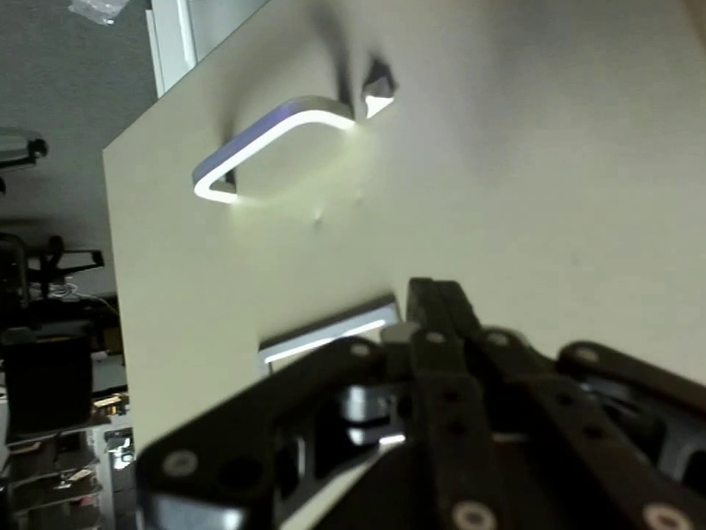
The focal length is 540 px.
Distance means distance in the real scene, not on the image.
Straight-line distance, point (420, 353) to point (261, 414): 4.0 cm.
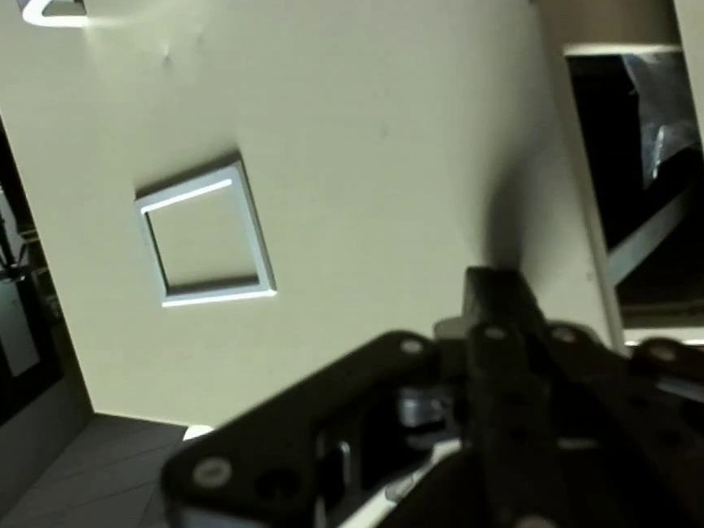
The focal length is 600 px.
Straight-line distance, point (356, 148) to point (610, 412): 12.8 cm.
